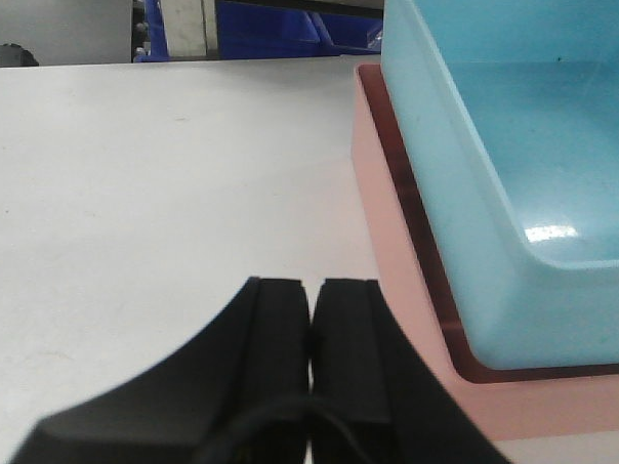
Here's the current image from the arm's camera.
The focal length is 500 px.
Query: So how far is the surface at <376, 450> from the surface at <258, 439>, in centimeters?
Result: 1.5 centimeters
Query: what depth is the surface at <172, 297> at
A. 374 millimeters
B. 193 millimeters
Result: A
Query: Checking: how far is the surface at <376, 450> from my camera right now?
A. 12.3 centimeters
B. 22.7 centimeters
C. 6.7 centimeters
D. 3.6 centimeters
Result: C
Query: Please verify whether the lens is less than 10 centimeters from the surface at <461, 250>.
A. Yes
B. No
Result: B
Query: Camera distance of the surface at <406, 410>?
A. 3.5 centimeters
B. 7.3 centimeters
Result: B
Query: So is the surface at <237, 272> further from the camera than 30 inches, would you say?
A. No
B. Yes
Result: A
